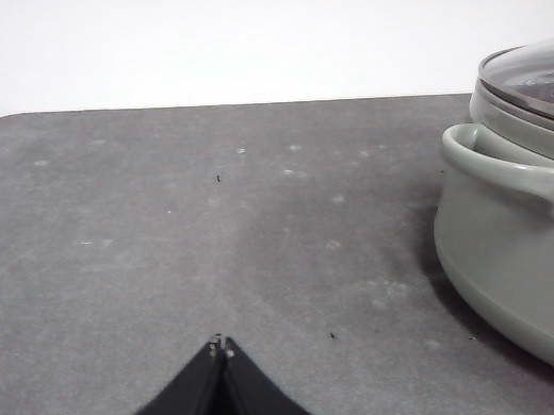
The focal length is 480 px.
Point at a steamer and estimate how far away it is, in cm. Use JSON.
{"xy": [501, 255], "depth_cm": 26.0}
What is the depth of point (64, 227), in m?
0.438
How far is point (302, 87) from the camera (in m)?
0.744
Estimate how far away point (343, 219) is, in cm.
42.8
